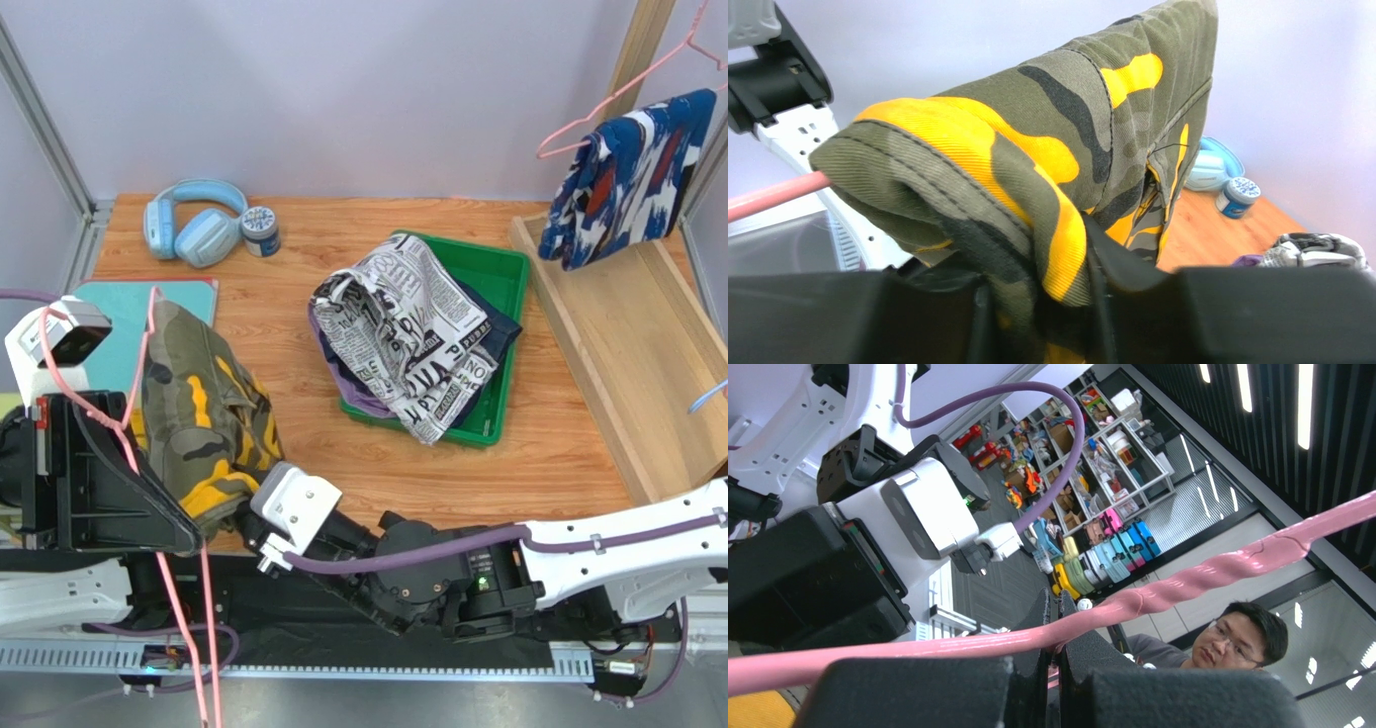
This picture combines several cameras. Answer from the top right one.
distance between the camouflage trousers at (1032, 121) and the surface at (1271, 134): 800 mm
the surface at (768, 16) camera distance: 296 mm
the camouflage trousers at (1032, 121) camera distance: 127 mm
the surface at (827, 239) z distance from camera: 530 mm
the surface at (1040, 146) distance from the surface at (827, 239): 550 mm
the surface at (1271, 134) depth (from camera): 734 mm
estimated depth of the surface at (765, 161): 518 mm
estimated 3D distance, the surface at (1185, 64) to the surface at (765, 161): 625 mm
